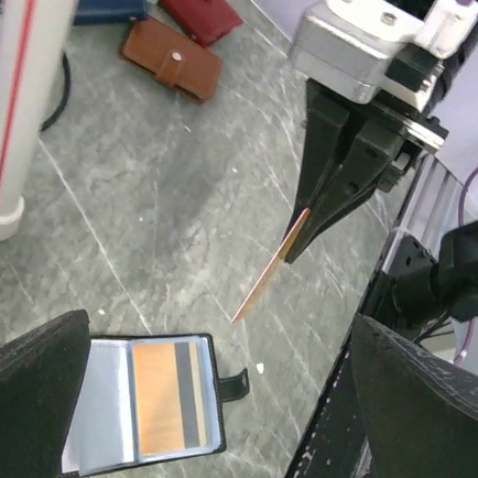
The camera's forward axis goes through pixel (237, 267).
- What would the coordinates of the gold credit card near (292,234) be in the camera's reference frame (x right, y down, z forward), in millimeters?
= (36, -22, 316)
